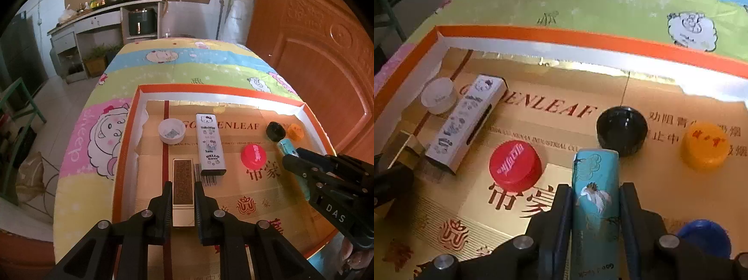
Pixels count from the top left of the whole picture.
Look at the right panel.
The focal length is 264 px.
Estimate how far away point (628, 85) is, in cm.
18.9
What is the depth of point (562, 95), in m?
0.186
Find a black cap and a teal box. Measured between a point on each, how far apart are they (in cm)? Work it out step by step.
Black cap: at (621, 130), depth ≈ 15.3 cm
Teal box: at (596, 227), depth ≈ 10.6 cm
Offset in the image plane ≈ 4.3 cm
Depth offset = 15.3 − 10.6 = 4.7 cm
Distance = √(offset in the image plane² + depth offset²) = √(4.3² + 4.7²) = 6.4 cm
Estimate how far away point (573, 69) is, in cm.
20.1
